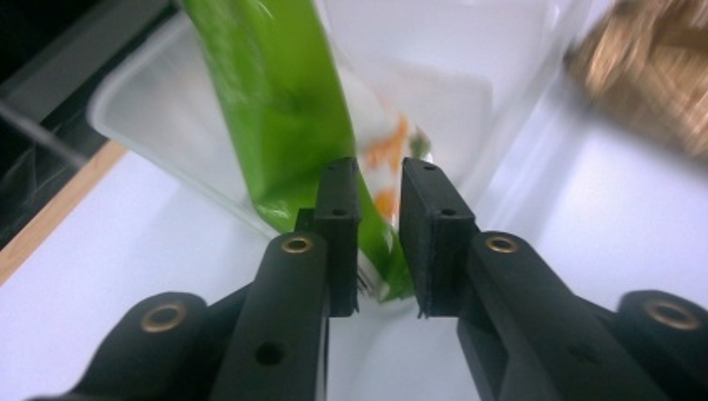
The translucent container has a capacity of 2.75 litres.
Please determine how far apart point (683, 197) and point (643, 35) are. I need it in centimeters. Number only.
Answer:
7.6
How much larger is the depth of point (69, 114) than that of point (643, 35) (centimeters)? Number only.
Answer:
125.1
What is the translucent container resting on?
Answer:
A white surface
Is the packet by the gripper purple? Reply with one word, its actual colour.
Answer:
Green
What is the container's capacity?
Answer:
2.75 litres
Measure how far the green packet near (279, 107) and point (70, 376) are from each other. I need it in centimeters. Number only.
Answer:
20.0
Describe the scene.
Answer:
A dark two-jawed gripper reaches toward a shiny packet at a translucent plastic container on a white surface. A crinkled brown or gold item lies at the upper right, and a wood-coloured edge shows at the left. The background is somewhat blurry.
